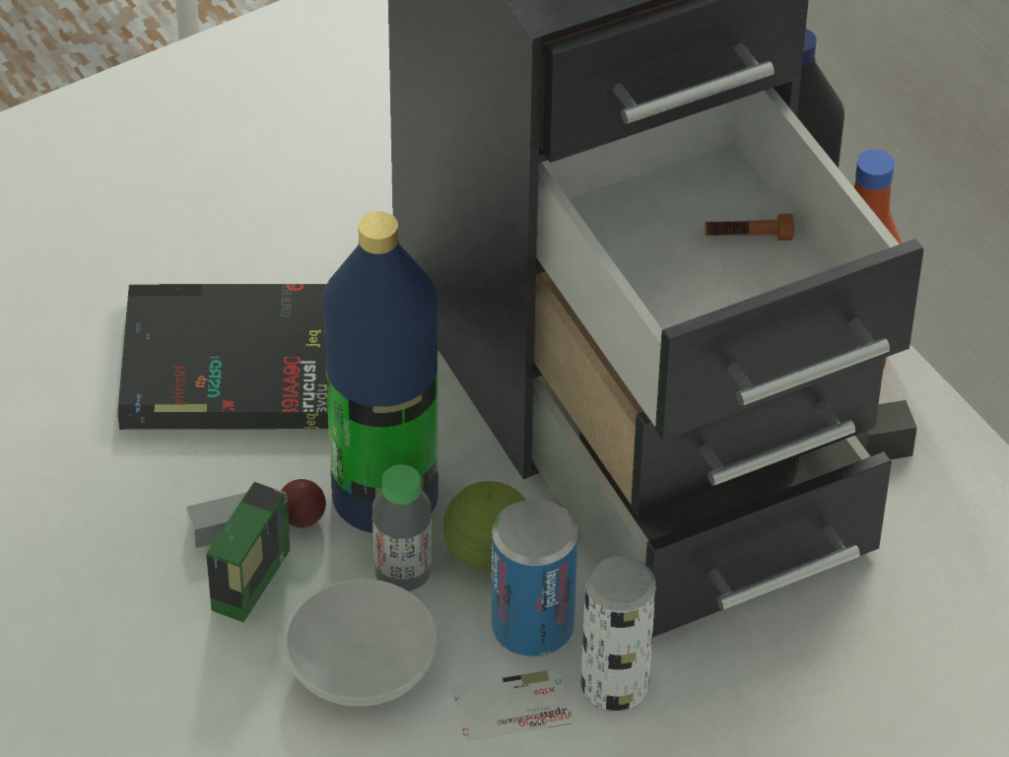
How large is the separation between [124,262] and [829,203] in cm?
69.4

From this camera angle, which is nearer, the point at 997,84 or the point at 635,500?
the point at 635,500

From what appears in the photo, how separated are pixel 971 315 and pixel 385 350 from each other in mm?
777

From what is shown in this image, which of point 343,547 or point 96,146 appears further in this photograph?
point 96,146

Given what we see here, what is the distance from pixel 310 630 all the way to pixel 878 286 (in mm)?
536

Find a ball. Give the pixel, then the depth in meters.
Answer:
(304,503), 2.681 meters

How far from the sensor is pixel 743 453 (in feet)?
8.39

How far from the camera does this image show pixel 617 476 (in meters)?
2.57

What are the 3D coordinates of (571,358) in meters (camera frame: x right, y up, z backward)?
(0.052, 0.016, -2.577)

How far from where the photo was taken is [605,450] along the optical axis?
2.58 metres

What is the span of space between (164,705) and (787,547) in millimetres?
505

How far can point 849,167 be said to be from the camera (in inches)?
125.94

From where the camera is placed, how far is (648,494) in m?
2.54

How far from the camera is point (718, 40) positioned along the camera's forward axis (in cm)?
246.5

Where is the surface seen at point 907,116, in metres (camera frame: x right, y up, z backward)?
(0.372, 0.242, -3.068)

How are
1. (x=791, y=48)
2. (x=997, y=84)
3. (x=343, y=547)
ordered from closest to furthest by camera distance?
(x=791, y=48)
(x=343, y=547)
(x=997, y=84)

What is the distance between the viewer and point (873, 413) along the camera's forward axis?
8.536ft

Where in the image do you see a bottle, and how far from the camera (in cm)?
[379,370], 256.0 cm

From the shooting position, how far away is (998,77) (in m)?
2.91
